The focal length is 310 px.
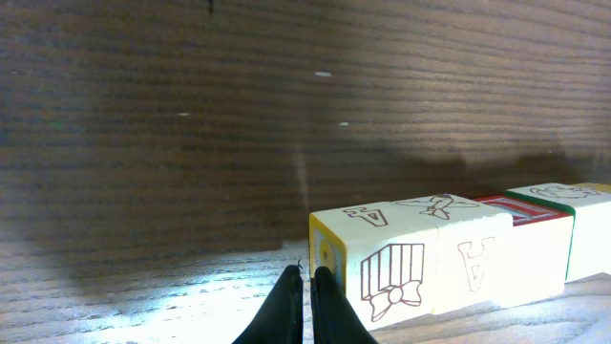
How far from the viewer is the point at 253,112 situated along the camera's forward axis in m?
0.10

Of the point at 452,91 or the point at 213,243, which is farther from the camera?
the point at 452,91

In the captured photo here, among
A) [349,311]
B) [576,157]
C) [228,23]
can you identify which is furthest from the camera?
[576,157]

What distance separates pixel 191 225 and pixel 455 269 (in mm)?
84

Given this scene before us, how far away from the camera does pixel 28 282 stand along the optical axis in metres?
0.09

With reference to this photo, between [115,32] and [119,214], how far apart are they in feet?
0.16

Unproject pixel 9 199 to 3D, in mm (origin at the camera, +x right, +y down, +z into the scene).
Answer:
(-78, 7, 80)

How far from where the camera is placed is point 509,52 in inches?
4.97

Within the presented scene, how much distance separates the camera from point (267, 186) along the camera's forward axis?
103 mm

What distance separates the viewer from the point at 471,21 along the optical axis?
0.12 meters

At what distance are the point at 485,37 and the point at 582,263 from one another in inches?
3.80

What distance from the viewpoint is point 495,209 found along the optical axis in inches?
4.12

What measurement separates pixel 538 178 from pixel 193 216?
0.511 ft

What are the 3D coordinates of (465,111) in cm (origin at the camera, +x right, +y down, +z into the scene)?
(6.4, -2.5, 12.5)

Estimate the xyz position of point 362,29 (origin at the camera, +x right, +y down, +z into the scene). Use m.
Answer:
(0.018, -0.048, 0.103)

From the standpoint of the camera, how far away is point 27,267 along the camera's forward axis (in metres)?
0.08

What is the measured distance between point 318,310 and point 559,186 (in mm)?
137

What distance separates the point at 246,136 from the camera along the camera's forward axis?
9.7 centimetres

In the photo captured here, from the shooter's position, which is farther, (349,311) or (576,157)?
(576,157)

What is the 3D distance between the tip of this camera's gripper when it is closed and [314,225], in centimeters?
1.9

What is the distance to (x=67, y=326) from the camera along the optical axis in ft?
0.30

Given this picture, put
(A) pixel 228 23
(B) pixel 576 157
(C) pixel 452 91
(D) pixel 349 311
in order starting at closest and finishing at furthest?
(D) pixel 349 311, (A) pixel 228 23, (C) pixel 452 91, (B) pixel 576 157

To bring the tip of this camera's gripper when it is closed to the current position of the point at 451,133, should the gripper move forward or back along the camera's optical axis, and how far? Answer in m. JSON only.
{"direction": "forward", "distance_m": 0.029}

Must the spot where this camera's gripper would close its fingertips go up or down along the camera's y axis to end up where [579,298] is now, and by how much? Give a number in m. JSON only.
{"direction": "down", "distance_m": 0.040}

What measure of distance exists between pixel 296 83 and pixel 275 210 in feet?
0.14

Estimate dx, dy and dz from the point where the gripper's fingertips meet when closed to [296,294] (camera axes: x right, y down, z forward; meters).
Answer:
(-0.002, -0.003, -0.018)
